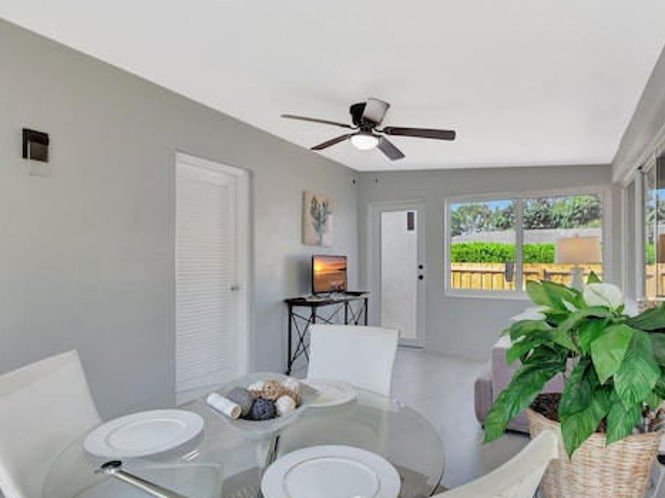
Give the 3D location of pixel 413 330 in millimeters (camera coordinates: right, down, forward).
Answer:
(1093, 1107, 5811)

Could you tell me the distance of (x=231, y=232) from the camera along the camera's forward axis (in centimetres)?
407

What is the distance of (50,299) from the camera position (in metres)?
2.44

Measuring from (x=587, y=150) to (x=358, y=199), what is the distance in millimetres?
2768

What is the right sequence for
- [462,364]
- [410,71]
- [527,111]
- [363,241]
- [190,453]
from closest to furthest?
[190,453]
[410,71]
[527,111]
[462,364]
[363,241]

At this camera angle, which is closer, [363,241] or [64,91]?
[64,91]

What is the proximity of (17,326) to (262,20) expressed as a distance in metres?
2.07

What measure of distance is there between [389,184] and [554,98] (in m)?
2.89

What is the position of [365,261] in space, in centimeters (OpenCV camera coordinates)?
(45, 17, 599)

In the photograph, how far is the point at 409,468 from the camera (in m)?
1.34

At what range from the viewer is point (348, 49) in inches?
95.5

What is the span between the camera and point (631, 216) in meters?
4.44

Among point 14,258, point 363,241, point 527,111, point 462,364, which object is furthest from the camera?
point 363,241

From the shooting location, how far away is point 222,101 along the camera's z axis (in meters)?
3.41

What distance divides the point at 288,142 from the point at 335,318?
2.19 meters

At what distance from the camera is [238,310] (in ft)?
13.4

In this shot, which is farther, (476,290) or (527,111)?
(476,290)

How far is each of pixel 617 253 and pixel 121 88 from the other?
16.7 feet

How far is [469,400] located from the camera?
3.73m

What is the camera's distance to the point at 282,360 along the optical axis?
14.6 ft

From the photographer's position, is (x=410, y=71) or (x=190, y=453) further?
(x=410, y=71)

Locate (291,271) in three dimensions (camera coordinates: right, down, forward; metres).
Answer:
(-0.45, 0.24, 4.62)

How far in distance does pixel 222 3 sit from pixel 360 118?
4.11ft
